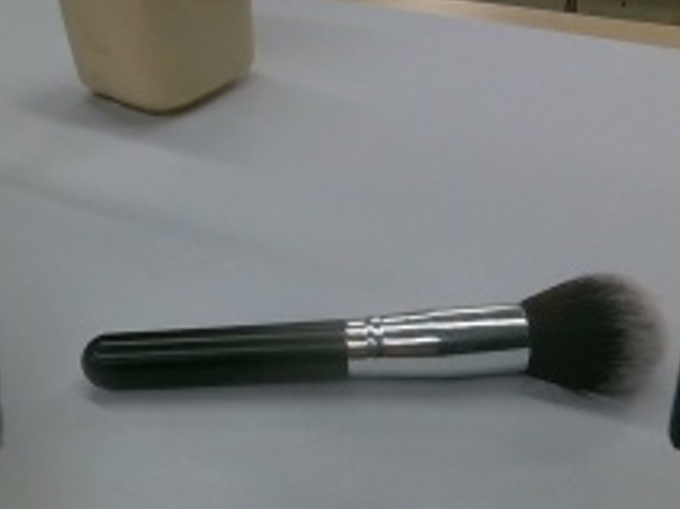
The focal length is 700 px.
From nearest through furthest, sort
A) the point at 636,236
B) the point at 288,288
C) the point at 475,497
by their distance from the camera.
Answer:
the point at 475,497 < the point at 288,288 < the point at 636,236

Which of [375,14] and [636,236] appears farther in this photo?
[375,14]

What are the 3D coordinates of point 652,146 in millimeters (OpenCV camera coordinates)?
(134, -47, 317)

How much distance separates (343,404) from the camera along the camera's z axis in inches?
7.92

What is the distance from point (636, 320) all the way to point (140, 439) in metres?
0.138

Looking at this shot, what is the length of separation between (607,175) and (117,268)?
20.0 cm

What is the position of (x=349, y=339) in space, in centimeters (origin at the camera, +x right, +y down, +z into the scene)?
(0.2, 2.4, 20.1)

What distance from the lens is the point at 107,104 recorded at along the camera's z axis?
374 millimetres

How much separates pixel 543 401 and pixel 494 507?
0.039m

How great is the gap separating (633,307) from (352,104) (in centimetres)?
20.5

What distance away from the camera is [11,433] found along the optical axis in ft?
0.633

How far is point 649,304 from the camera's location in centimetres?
19.7

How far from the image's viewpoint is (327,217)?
10.99 inches

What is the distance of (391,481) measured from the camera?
7.09 inches

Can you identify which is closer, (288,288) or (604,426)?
(604,426)

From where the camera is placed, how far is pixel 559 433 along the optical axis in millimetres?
193

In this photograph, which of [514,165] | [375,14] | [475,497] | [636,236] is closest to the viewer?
[475,497]

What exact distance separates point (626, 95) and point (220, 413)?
0.880 feet

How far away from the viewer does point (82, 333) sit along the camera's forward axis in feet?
0.744

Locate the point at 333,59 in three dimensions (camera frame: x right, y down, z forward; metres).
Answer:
(-0.005, -0.115, 0.415)

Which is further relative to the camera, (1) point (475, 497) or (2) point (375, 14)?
(2) point (375, 14)

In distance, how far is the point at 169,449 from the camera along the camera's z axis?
188 millimetres
